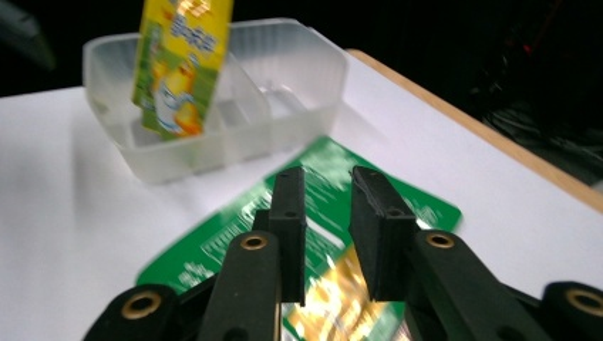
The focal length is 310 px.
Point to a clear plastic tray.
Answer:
[299, 91]

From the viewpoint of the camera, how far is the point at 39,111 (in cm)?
36.5

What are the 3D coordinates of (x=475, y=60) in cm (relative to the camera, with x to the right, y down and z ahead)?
(78.7, -49.7, 138.4)

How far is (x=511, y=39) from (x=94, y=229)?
195.5cm

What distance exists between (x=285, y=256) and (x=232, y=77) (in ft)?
1.131

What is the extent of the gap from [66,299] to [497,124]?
1908 millimetres

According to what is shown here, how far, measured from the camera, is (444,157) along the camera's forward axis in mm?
348

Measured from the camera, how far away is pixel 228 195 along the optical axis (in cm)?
28.9

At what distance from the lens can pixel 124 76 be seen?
341mm

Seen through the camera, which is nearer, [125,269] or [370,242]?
[370,242]

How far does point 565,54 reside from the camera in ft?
4.747

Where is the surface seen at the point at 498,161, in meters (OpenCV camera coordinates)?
(0.223, -0.010, 0.348)

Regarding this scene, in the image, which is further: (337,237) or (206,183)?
(206,183)

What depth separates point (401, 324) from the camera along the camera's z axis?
8.13 inches

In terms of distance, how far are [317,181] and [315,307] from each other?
0.417 feet

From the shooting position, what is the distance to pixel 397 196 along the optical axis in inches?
3.25

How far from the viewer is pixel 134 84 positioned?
1.132 feet

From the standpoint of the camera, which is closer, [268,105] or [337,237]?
[337,237]
